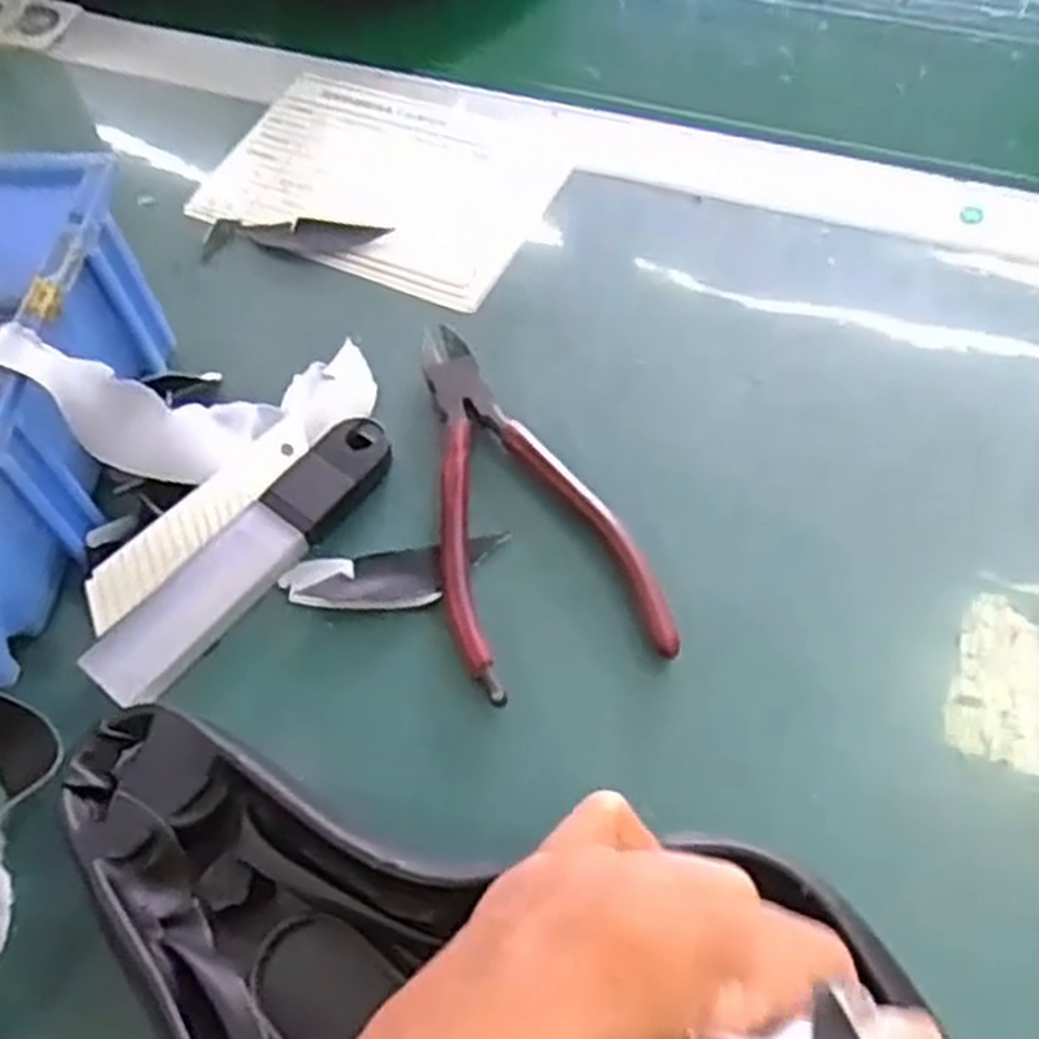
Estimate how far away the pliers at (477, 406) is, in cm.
36.3
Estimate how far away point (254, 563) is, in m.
0.345
